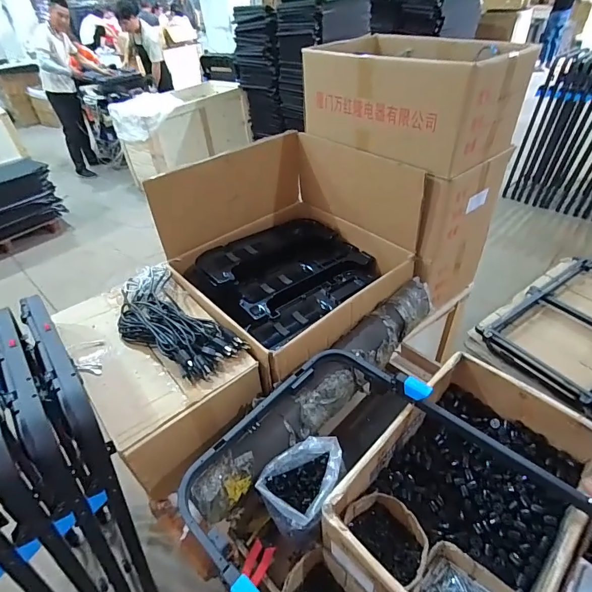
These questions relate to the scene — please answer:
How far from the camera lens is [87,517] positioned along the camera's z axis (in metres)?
0.75

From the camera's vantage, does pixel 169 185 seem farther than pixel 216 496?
Yes

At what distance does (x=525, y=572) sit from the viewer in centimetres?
69.1

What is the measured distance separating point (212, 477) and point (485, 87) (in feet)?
3.40

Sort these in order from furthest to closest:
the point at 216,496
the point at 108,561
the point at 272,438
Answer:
the point at 108,561, the point at 272,438, the point at 216,496

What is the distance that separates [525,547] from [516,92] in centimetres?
107.0

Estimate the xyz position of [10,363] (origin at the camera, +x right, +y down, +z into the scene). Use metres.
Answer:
(-0.571, 0.135, 0.751)

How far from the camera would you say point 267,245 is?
1254 mm

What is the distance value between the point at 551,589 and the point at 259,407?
57.1 cm

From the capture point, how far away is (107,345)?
97.8cm

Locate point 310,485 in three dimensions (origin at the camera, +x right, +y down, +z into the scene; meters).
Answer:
(0.031, 0.406, 0.806)

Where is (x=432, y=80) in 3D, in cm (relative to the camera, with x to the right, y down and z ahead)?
(32.4, -50.9, 89.0)

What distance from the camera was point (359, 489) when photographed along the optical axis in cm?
80.0

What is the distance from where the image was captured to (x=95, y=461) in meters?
0.72

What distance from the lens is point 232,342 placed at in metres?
0.89

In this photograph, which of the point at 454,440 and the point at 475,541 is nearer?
the point at 475,541

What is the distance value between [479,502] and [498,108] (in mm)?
943

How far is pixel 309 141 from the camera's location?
4.149ft

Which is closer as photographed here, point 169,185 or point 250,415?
point 250,415

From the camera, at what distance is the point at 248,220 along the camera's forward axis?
4.174 ft

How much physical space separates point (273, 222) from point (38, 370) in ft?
2.89

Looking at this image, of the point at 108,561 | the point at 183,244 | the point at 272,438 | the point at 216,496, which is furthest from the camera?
the point at 183,244

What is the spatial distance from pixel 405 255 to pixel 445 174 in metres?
0.28
